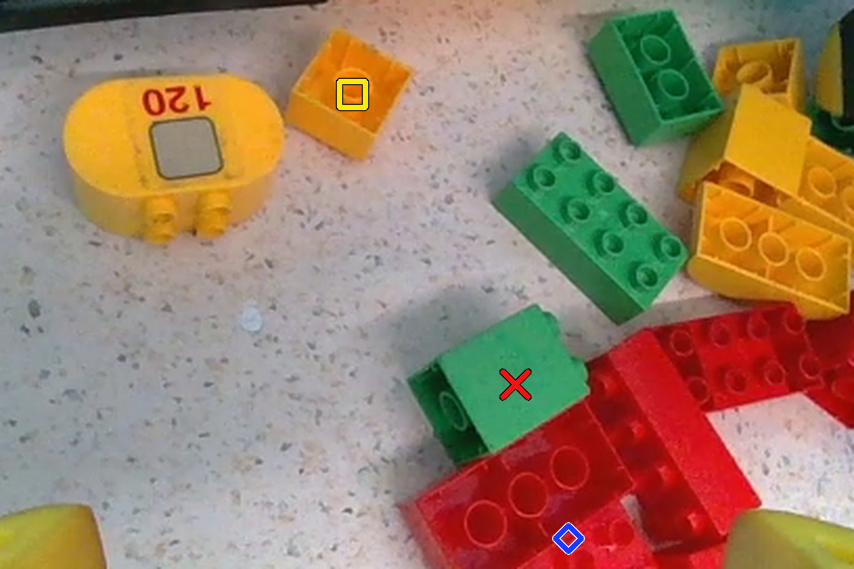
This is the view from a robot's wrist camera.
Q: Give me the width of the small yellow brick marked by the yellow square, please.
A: 3.3 centimetres.
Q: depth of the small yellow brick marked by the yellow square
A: 28.1 centimetres.
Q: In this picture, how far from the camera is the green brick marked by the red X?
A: 23.8 centimetres.
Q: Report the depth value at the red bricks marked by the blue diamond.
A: 23.7 centimetres.
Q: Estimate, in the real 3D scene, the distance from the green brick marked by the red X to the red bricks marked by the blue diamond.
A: 4.8 centimetres.
